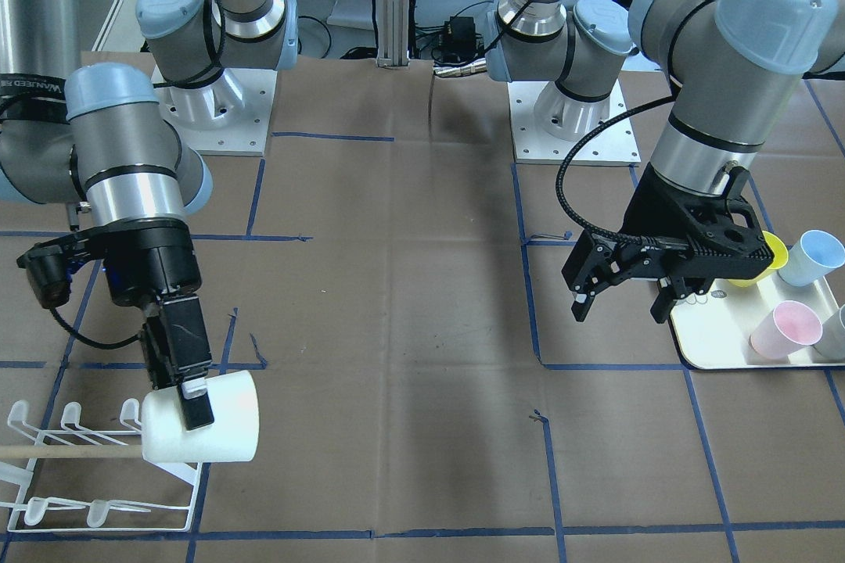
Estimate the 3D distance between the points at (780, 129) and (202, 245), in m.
1.19
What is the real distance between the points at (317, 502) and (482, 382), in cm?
29.5
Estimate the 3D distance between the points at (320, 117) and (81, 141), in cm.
67.6
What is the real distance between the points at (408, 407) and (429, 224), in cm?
34.2
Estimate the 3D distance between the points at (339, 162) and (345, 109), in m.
0.15
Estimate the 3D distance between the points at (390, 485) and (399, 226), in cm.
44.7
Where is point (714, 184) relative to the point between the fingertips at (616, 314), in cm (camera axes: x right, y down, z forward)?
2.8, -11.2, -14.6
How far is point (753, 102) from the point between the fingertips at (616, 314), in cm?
25.2
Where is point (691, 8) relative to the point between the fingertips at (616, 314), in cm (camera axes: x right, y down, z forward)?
0.8, -25.1, -14.8
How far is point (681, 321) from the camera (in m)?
0.91
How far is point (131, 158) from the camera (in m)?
0.47
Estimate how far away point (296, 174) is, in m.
1.04
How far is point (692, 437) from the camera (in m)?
0.82
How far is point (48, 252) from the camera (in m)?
0.42
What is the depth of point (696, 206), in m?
0.44
